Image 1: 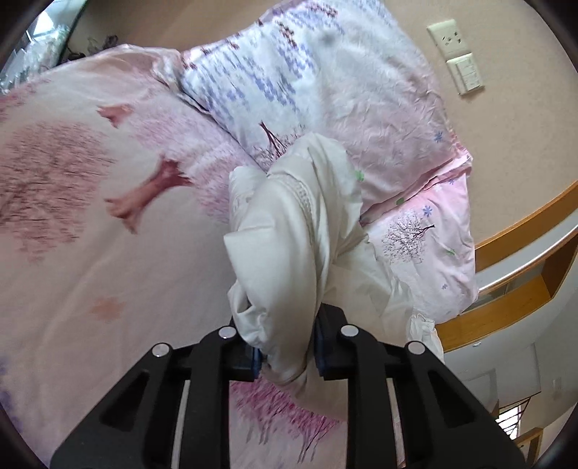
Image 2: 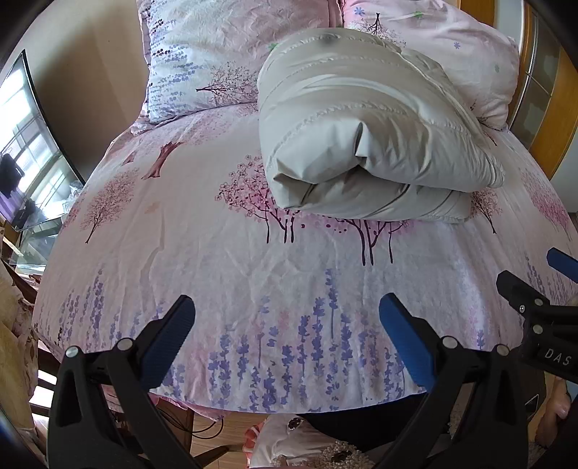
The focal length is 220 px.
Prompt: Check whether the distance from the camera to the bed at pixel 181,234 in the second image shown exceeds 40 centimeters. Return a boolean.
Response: false

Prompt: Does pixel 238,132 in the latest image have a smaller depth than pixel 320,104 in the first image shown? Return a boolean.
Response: false

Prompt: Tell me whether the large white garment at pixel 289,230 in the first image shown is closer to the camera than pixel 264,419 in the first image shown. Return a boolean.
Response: true

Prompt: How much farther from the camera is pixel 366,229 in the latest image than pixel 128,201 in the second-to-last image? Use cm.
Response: 6.2

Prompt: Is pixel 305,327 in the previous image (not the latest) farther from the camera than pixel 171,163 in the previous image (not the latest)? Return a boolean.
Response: false

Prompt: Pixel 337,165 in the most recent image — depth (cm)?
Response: 13.6

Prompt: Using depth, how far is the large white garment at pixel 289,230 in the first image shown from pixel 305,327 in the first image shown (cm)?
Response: 3.9

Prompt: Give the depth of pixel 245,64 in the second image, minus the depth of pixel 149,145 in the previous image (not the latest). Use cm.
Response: 14.9

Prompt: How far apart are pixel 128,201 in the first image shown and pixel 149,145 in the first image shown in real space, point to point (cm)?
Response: 7.7

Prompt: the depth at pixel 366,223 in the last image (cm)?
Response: 22.2

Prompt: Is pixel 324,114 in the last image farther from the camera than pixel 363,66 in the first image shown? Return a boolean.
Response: false

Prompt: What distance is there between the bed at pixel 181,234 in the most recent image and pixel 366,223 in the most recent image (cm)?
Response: 19.9

